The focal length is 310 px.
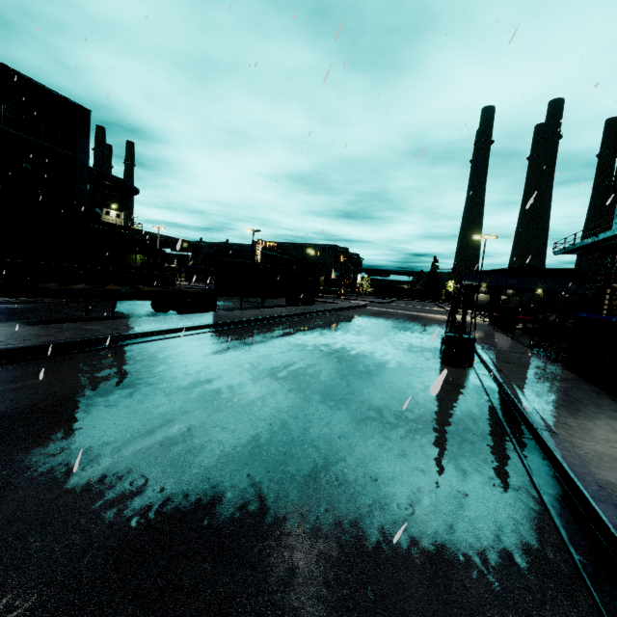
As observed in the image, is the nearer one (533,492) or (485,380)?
(533,492)

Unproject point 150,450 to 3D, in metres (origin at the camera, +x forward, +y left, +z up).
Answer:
(4.36, 2.23, -2.01)

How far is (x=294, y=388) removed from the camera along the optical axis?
7.51 meters

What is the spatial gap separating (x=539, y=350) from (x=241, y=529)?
64.1 ft

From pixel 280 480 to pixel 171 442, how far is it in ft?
5.98

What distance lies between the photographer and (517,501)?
4.03m

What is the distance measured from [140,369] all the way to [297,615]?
680 cm

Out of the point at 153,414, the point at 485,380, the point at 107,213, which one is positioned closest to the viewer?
the point at 153,414

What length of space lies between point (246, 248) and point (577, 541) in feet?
262

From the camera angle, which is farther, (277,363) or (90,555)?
(277,363)

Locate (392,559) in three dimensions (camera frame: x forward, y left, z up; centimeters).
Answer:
(297, -81, -242)

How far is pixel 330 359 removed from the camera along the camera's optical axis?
10820 millimetres

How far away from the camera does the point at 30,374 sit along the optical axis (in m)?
6.71

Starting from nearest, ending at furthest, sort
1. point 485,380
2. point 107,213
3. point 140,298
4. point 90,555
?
1. point 90,555
2. point 485,380
3. point 140,298
4. point 107,213

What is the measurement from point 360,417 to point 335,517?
2810mm

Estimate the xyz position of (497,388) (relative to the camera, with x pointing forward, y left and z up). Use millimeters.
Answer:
(8922, -5479, -2328)

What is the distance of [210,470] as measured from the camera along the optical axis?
4.04m

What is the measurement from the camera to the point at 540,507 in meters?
3.96

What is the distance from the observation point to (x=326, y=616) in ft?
7.89

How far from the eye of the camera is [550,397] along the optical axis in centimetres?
791

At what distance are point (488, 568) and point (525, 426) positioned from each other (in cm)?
431

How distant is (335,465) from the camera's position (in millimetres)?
4449

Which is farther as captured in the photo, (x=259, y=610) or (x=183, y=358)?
(x=183, y=358)
